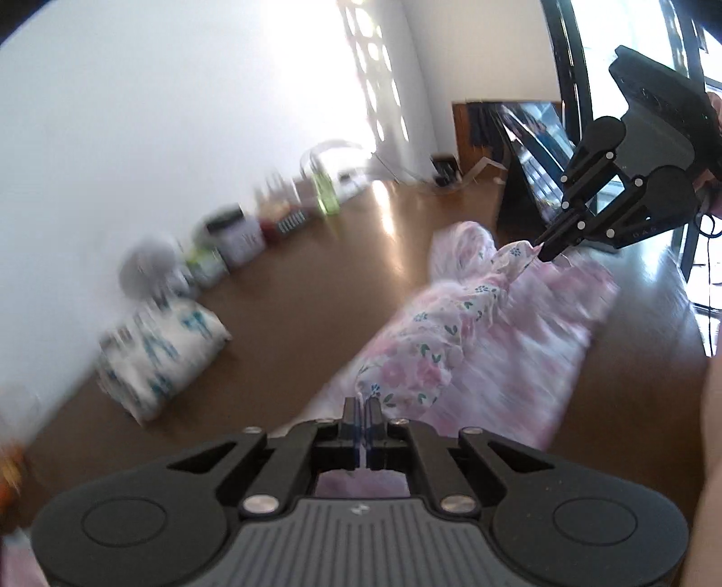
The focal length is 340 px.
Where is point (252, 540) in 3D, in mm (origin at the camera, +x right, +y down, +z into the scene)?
(-19, 37, 47)

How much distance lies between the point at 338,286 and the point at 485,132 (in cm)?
88.3

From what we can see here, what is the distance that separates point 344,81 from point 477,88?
24.04 inches

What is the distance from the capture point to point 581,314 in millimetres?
270

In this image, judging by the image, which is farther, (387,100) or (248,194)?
(387,100)

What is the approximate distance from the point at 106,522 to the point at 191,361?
0.326 metres

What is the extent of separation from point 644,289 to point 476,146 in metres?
0.873

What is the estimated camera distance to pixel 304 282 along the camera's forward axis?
18.39 inches

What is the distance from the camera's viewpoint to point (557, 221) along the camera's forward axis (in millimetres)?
221

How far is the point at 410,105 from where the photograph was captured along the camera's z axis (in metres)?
1.091

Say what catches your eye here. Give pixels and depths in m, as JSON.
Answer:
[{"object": "green bottle", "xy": [326, 193], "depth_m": 0.690}, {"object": "pink floral garment", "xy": [432, 356], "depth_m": 0.188}, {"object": "dark stand", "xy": [528, 185], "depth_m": 0.397}, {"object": "brown table", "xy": [289, 289], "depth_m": 0.461}]

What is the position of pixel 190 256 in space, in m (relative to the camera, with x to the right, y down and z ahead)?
(-0.327, -0.132, 0.577)

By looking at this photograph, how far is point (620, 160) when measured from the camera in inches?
6.67

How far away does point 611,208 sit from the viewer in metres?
0.178

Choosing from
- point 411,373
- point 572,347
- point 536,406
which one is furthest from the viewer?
point 572,347

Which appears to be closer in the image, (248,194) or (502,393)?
(502,393)

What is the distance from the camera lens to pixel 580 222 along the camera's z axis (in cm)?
20.3

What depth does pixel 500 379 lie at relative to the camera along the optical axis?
23.6cm
